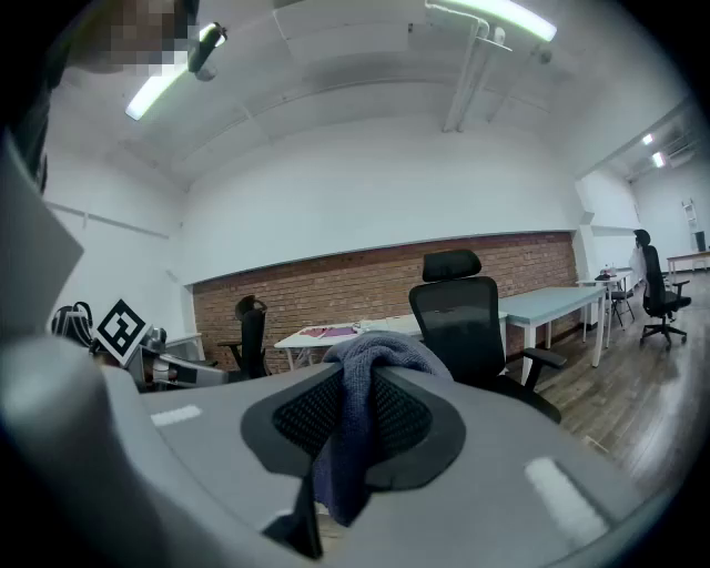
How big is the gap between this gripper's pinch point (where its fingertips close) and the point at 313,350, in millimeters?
1690

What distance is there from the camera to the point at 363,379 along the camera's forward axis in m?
0.097

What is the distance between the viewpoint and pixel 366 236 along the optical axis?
1.471 metres

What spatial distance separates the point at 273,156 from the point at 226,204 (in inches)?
32.28

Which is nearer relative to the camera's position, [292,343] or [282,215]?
[292,343]

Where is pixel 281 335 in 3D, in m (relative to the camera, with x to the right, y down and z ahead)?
(-0.818, 0.557, 1.656)

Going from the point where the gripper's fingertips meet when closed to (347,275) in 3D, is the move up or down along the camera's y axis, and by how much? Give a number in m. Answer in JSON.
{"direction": "up", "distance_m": 0.128}

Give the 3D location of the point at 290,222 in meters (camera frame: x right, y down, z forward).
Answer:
(-0.677, -0.610, 1.553)

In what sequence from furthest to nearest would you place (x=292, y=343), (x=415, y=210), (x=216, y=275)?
(x=216, y=275)
(x=415, y=210)
(x=292, y=343)

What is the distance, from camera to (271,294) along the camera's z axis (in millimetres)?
1685

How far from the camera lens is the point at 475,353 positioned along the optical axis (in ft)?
2.366

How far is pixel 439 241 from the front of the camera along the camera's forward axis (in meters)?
1.507

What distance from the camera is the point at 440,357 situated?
745 millimetres

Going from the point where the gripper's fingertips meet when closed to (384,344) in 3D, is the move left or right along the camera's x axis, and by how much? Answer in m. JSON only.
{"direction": "right", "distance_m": 0.024}

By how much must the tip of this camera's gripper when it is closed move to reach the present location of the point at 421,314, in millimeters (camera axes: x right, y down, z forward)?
(329, 105, 710)

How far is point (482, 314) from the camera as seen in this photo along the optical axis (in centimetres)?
76.1

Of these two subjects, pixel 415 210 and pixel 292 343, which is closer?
pixel 292 343

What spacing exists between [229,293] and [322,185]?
65.28 inches

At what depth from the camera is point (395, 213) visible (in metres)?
1.446

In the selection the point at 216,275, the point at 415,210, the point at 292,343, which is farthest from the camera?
the point at 216,275

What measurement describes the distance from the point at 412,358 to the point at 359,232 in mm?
1468

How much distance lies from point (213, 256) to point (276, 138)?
1.673m

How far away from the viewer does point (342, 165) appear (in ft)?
4.946

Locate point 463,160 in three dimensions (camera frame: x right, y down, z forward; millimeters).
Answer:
(1123, -1317, 1375)

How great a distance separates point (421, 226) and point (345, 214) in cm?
70.1

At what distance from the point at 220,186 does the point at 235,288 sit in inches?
55.91

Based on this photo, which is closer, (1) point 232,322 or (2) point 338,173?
(2) point 338,173
